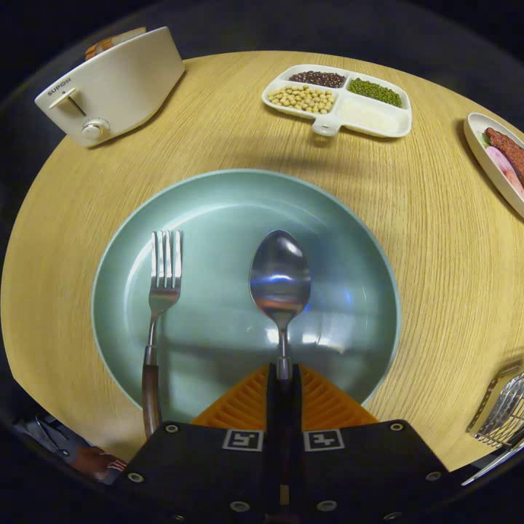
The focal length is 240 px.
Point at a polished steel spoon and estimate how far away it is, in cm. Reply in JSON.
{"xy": [281, 279], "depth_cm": 14.6}
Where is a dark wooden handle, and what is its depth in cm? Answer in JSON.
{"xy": [151, 370], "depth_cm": 12.7}
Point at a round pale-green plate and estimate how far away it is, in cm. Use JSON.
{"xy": [232, 204], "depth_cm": 16.2}
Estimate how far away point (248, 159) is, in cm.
18.7
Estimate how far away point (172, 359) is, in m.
0.15
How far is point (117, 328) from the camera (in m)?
0.14
